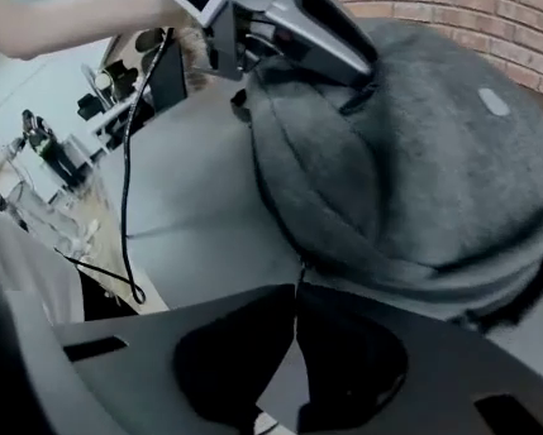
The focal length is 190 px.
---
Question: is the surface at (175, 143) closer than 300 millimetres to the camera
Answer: No

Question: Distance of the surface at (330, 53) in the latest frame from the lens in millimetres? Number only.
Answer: 106

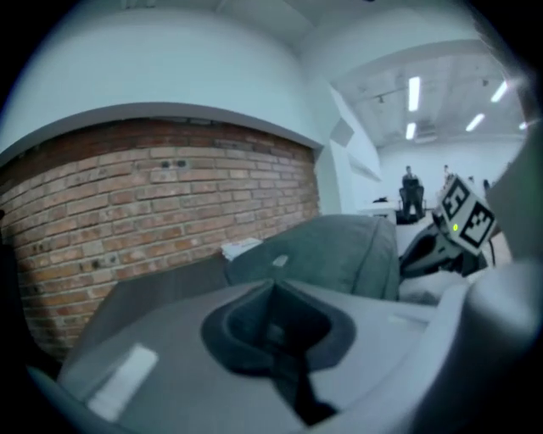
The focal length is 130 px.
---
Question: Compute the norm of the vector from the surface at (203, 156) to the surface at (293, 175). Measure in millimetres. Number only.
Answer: 629

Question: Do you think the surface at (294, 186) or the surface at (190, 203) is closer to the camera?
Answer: surface at (190, 203)

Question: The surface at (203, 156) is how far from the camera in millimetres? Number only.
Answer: 530

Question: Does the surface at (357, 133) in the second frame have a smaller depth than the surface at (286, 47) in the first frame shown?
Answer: No

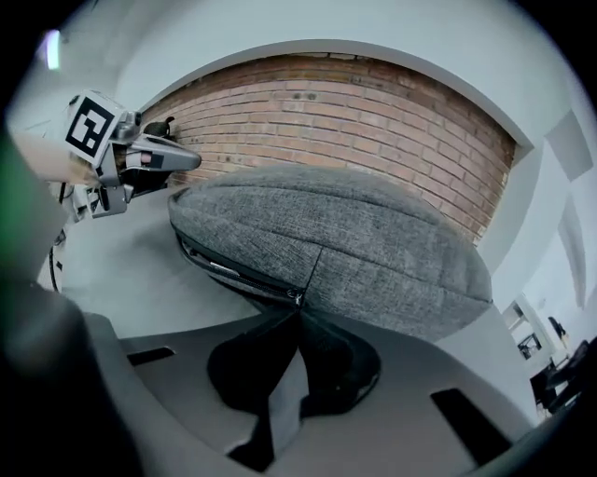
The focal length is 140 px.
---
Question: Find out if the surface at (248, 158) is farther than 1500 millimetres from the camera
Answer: No

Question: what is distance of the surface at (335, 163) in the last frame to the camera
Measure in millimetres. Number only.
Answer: 573

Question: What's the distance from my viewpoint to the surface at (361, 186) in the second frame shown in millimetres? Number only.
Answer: 2147

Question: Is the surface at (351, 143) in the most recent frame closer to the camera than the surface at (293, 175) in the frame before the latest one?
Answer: Yes

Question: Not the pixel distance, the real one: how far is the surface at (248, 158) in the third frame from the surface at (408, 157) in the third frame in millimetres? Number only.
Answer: 782

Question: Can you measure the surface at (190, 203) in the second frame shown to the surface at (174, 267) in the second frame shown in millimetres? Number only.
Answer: 284

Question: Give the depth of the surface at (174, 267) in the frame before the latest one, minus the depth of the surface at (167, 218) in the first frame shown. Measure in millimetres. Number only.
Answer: 185

